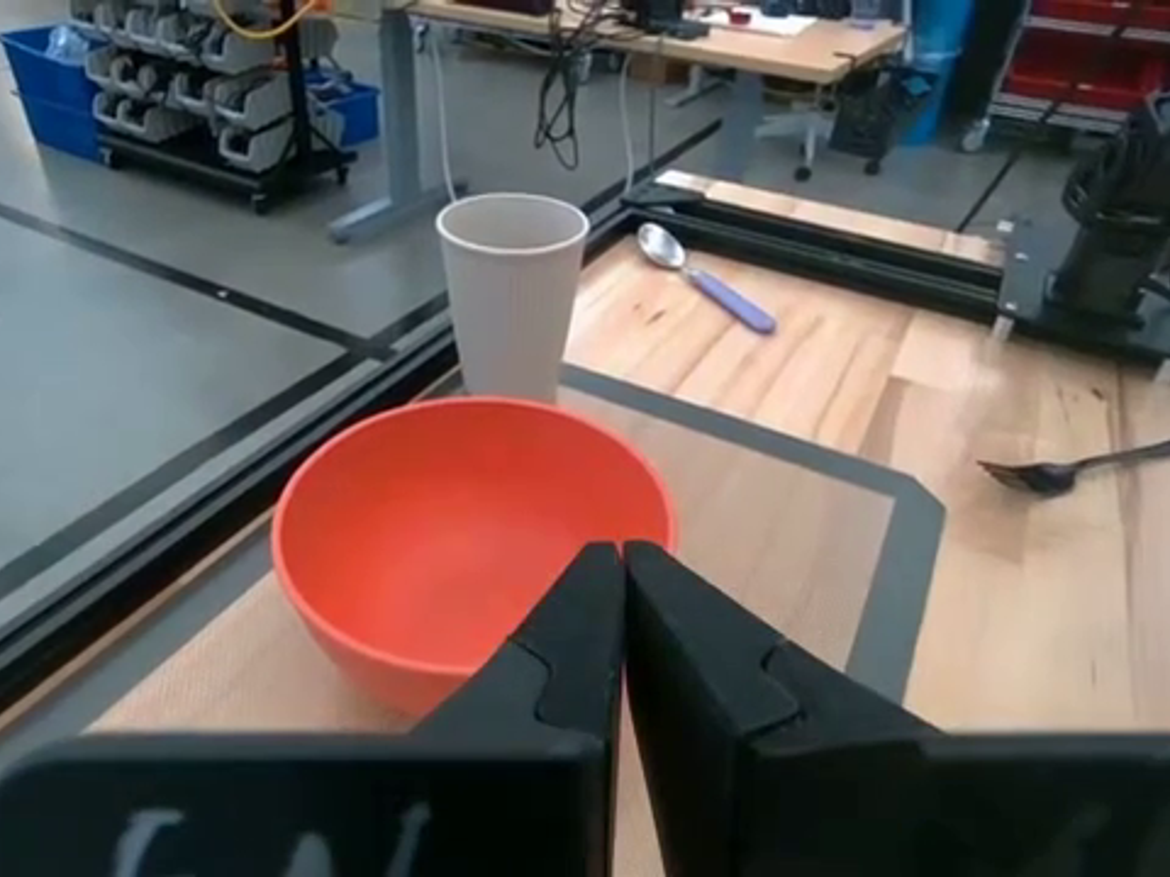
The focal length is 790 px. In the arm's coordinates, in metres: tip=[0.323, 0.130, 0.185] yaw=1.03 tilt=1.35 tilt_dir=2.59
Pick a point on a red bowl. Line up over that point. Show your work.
Red bowl: at (461, 549)
Where the gripper would land: below the picture
Gap right in the picture ~ -0.043 m
Gap up in the picture ~ 0.191 m
Picture right, in the arm's axes = (cos(yaw), sin(yaw)) = (cos(1.03), sin(1.03)) = (0.515, 0.857)
Picture up, in the arm's axes = (-sin(yaw), cos(yaw)) = (-0.857, 0.515)
Move = gap right * picture right + gap up * picture up = -0.043 * (0.515, 0.857) + 0.191 * (-0.857, 0.515) = (-0.186, 0.062) m
Target = tip + move = (0.323, 0.130) + (-0.186, 0.062) = (0.137, 0.192) m
Distance to move = sqrt((-0.186)**2 + 0.062**2) = 0.196 m
Lined up before moving (within 0.02 m)? 0.196 >= 0.02, so no
